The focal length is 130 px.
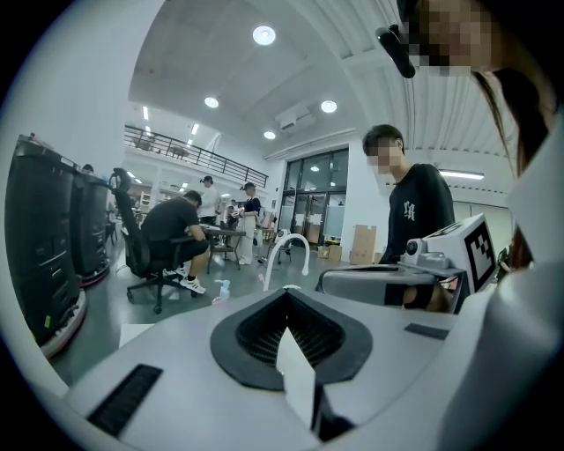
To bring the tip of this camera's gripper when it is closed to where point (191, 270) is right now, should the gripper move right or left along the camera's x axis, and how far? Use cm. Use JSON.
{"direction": "left", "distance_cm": 87.6}

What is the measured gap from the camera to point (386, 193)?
136.04 inches

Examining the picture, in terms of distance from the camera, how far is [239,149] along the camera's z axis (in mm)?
5903

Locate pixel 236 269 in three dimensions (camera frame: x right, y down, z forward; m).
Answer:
(-0.773, 0.767, 2.072)

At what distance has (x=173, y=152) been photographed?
411.4 centimetres

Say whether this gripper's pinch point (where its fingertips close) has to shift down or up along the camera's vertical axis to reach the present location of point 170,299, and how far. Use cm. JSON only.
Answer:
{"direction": "down", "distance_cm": 66.0}

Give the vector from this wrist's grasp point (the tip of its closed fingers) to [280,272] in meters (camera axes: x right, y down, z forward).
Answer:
(-0.058, 0.837, 2.225)

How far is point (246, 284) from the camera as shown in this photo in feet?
5.366

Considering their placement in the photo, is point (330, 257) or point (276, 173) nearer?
point (330, 257)

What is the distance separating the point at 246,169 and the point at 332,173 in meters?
4.064

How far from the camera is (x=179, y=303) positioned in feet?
3.042

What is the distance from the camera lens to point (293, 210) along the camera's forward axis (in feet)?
19.930

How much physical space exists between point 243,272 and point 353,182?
4307mm

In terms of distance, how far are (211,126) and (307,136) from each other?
423.9 cm

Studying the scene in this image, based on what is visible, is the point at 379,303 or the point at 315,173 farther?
the point at 315,173

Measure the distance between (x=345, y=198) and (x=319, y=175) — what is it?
1.819 meters

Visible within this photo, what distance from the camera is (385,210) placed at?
3.445 meters

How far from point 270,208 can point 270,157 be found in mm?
2721

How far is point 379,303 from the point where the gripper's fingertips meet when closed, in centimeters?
7.7

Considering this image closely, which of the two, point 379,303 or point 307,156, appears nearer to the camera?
point 379,303

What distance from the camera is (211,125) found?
4.582 m

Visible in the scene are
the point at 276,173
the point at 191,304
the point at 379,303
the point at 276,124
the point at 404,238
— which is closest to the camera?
the point at 379,303

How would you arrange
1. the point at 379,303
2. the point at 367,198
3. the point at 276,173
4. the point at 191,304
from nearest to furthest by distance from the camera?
the point at 379,303, the point at 191,304, the point at 367,198, the point at 276,173

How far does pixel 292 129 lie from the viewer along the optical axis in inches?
202.88

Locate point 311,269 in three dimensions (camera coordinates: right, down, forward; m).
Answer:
(0.605, 0.999, 2.752)

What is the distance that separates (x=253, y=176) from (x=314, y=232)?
13.245ft

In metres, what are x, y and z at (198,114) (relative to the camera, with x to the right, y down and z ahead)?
(-3.478, -4.520, 3.990)
